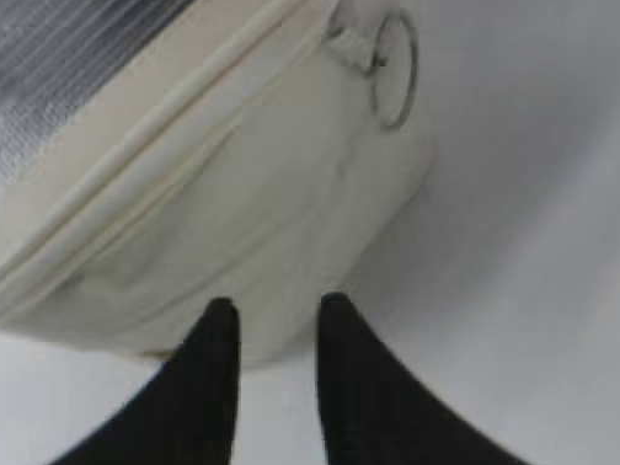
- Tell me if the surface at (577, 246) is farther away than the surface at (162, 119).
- Yes
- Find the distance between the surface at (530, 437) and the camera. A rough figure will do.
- Around 17 cm.
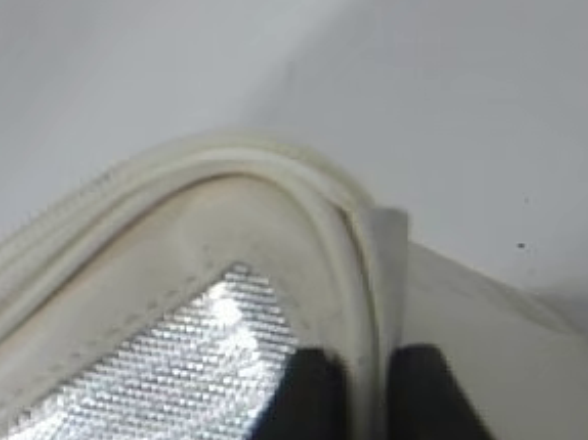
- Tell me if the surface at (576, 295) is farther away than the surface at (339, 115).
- No
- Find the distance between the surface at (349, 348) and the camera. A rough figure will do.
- Around 11 cm.
